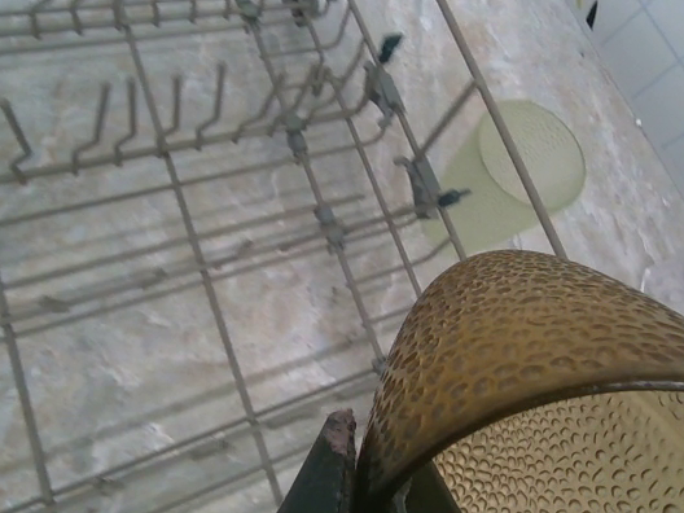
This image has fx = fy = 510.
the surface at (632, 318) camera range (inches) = 3.3
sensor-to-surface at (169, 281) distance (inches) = 13.6
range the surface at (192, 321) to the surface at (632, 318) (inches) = 11.8
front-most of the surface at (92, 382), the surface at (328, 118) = surface at (92, 382)
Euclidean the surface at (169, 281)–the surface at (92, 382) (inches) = 3.1
